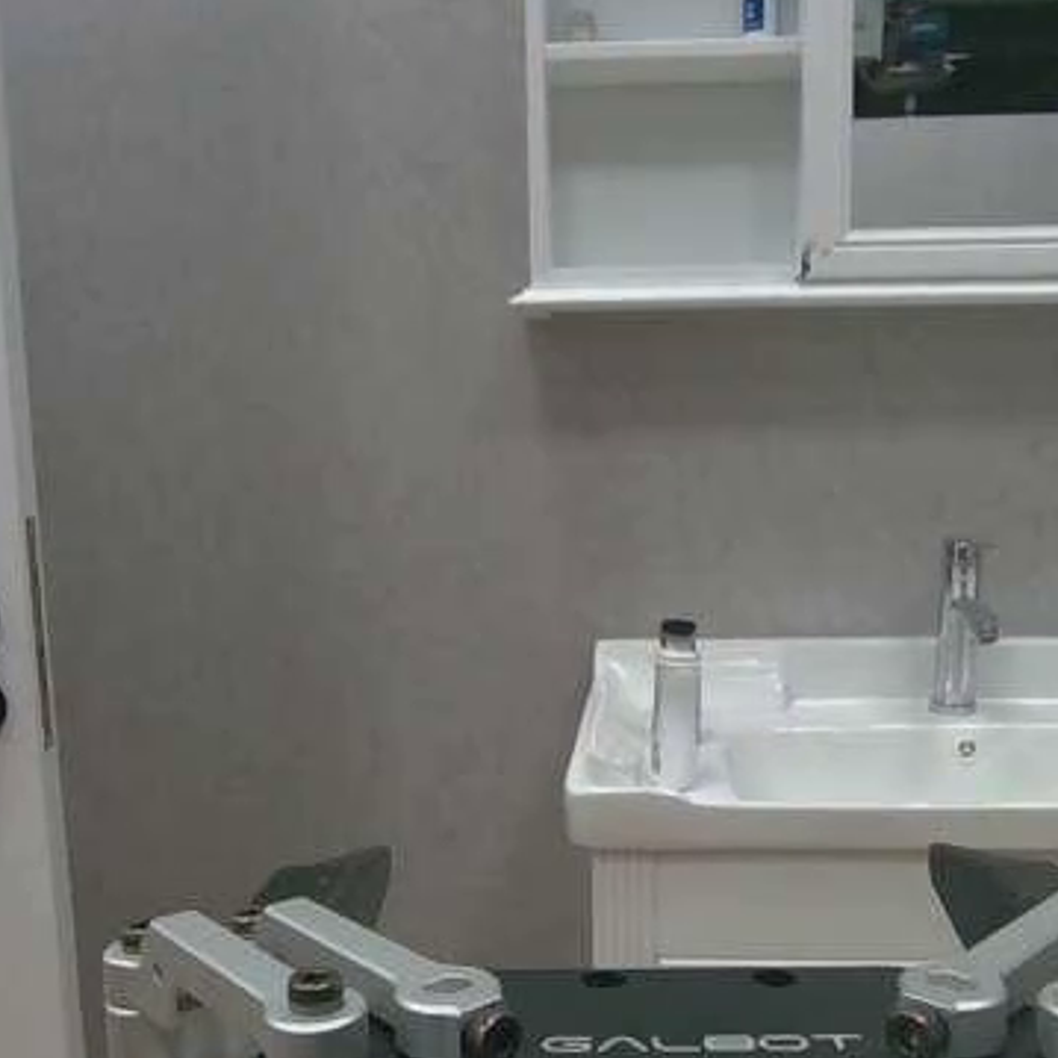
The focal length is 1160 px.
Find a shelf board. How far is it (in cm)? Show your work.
Position in the image: (711, 57)
Edge pixels: (546, 64), (800, 59)
Span in the image = sqrt((800 - 546)**2 + (64 - 59)**2) = 254 px
Physical span ~ 25.7 cm
Depth = focal length * physical span / span in the image = 1160 * 25.7 / 254 = 117.4 cm
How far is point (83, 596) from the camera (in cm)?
137.6
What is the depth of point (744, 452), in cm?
131.1
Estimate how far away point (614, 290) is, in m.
1.178
